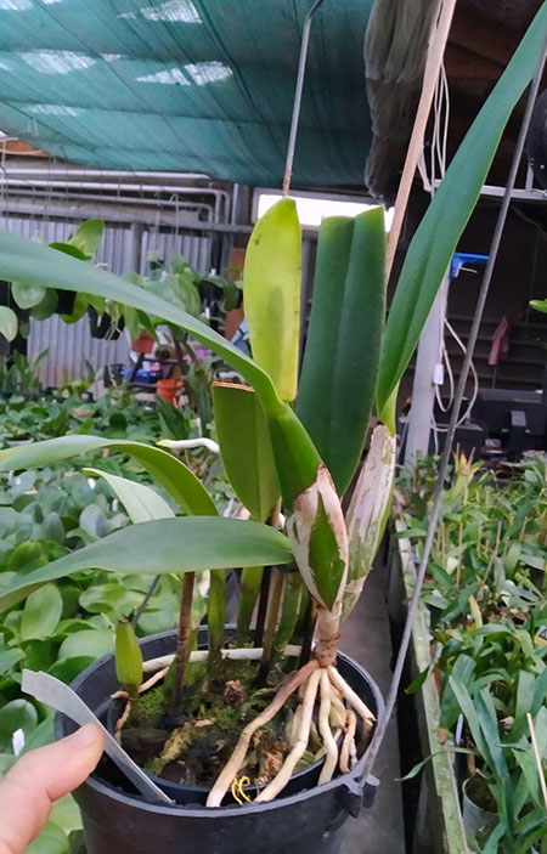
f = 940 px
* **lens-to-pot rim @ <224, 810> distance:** 0.455 m
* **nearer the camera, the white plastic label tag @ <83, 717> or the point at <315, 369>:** The white plastic label tag @ <83, 717>
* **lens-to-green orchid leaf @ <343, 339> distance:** 0.517 m
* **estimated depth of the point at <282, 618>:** 0.555 m
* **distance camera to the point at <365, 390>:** 0.510 m
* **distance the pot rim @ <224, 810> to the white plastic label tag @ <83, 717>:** 0.082 m
